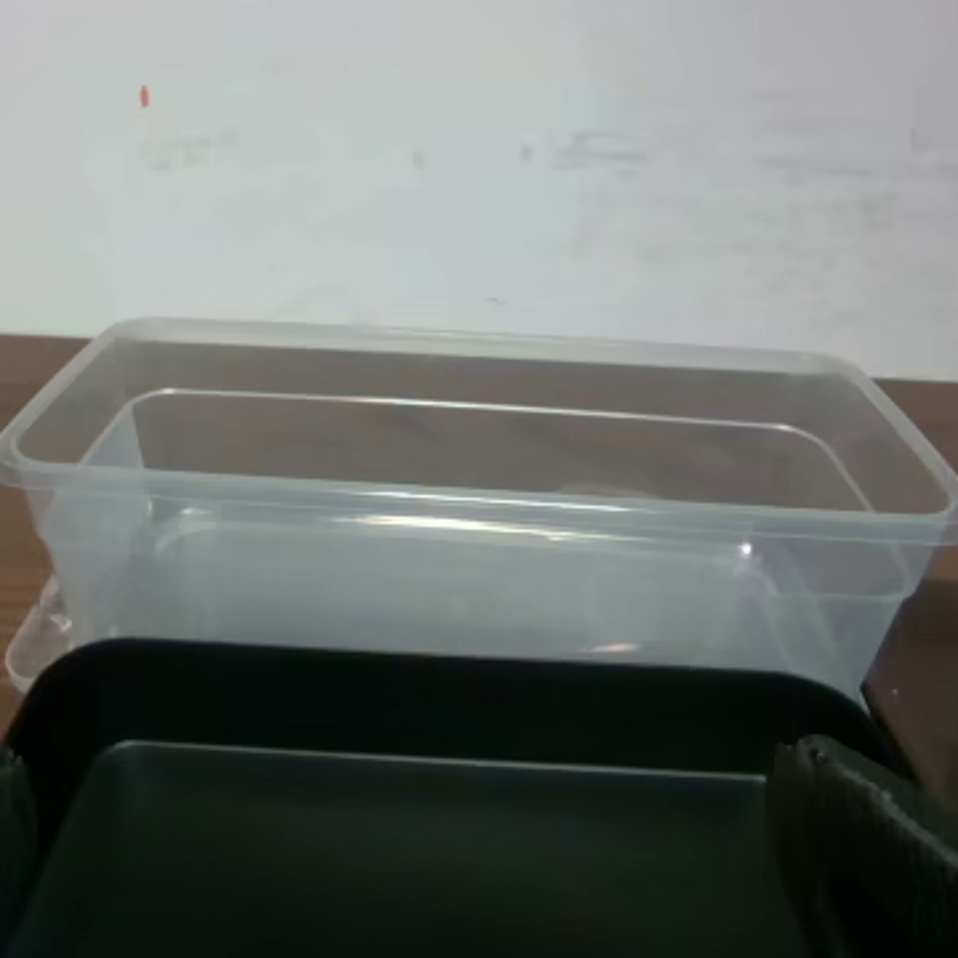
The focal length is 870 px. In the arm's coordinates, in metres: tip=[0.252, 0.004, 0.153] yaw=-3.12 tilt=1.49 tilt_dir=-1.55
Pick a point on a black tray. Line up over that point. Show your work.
Black tray: pixel (312, 802)
Going straight down, the gripper lands: below the image
Error right in the image: about -0.020 m
Error up in the image: about 0.125 m
Image right, in the arm's axes = (cos(yaw), sin(yaw)) = (cos(-3.12), sin(-3.12)) = (-1.000, -0.022)
Image up, in the arm's axes = (-sin(yaw), cos(yaw)) = (0.022, -1.000)
Move = error right * image right + error up * image up = -0.020 * (-1.000, -0.022) + 0.125 * (0.022, -1.000) = (0.023, -0.125) m
New position = tip + move = (0.252, 0.004) + (0.023, -0.125) = (0.275, -0.121) m
Distance to move = sqrt(0.023^2 + (-0.125)^2) = 0.127 m
Lined up already (within 0.02 m)? 0.127 >= 0.02, so no
